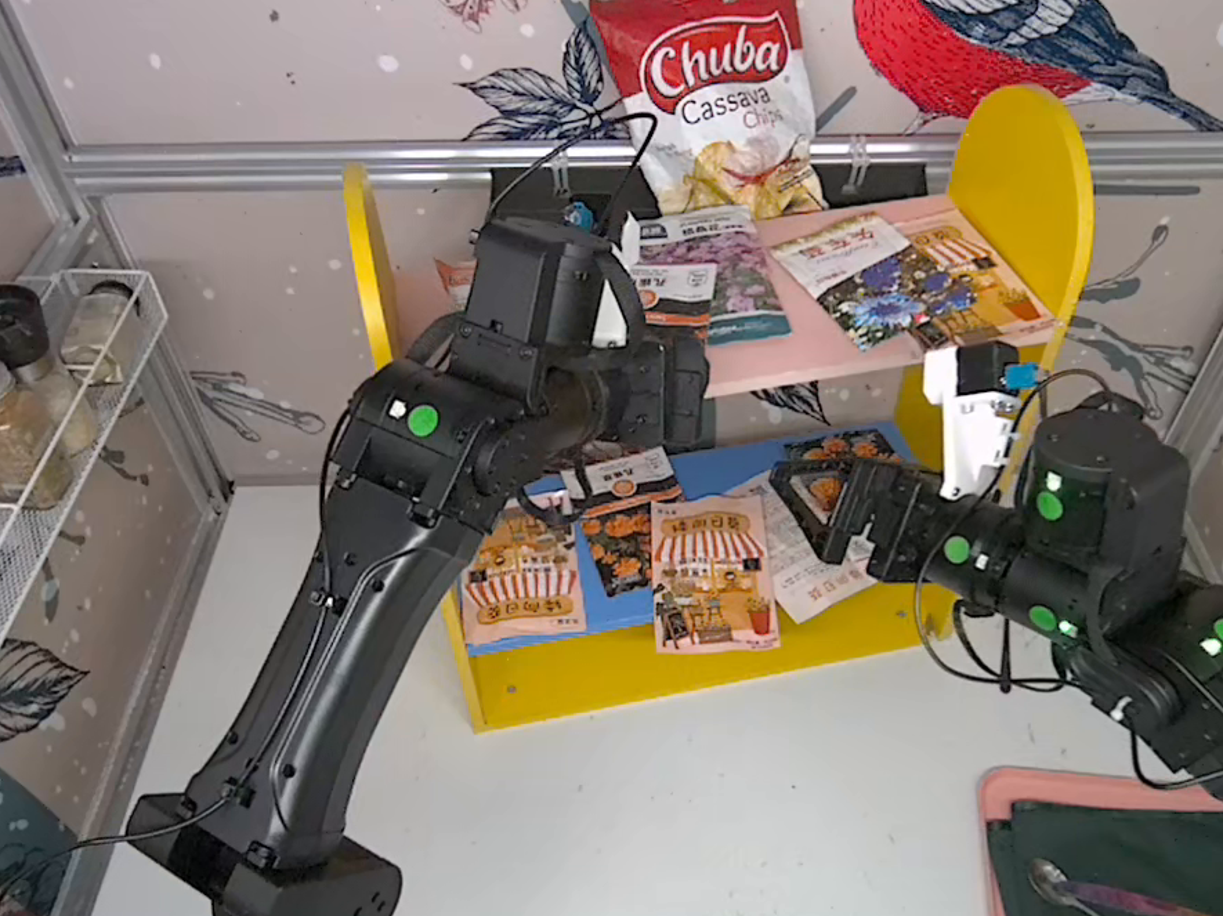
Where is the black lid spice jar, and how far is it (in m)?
(6, 323), 0.741 m
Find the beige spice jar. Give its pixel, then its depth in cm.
(7, 448), 73.4 cm
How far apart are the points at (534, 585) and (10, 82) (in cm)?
62.8
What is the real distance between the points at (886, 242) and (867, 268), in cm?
4.3
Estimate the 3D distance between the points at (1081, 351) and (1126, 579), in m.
0.790
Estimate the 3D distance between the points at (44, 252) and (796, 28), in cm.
71.4
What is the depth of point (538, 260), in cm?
48.4
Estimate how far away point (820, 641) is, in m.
0.915
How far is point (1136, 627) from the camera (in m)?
0.520
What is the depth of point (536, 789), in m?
0.966
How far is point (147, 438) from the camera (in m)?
1.162
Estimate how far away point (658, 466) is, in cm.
104.3
